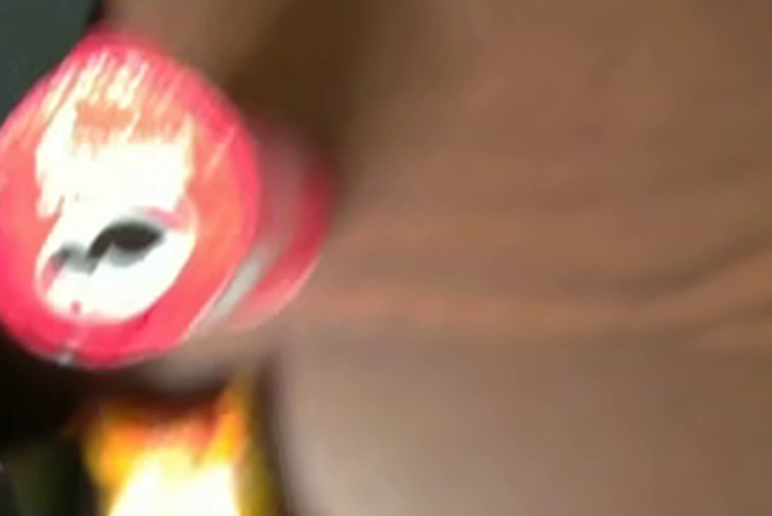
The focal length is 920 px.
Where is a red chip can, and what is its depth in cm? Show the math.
Position in the image: (150, 201)
Opposite edges: (51, 356), (225, 95)
Size in pixels = sqrt((225 - 51)^2 + (356 - 95)^2) = 314 px
Physical size ≈ 7.8 cm
Depth = focal length * physical size / size in pixels = 920 * 7.8 / 314 = 22.9 cm
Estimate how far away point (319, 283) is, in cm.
31.9
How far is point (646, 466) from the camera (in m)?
0.31
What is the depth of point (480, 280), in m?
0.32
